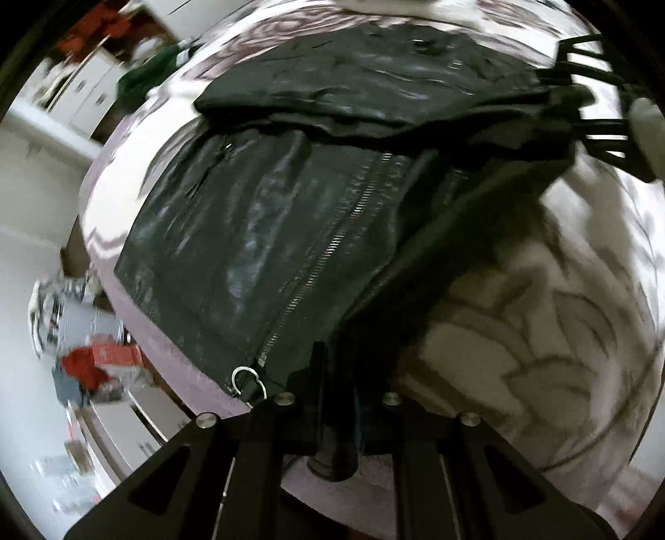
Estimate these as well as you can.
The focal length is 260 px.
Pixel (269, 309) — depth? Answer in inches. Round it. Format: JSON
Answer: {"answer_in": 8}
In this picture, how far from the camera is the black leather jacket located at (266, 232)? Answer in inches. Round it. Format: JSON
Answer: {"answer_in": 9}
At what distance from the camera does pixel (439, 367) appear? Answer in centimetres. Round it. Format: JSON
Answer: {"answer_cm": 18}
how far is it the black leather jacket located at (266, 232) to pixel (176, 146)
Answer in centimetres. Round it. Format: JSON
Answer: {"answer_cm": 24}
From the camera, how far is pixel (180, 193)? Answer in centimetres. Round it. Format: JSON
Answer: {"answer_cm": 26}
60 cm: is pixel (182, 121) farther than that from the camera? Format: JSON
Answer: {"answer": false}
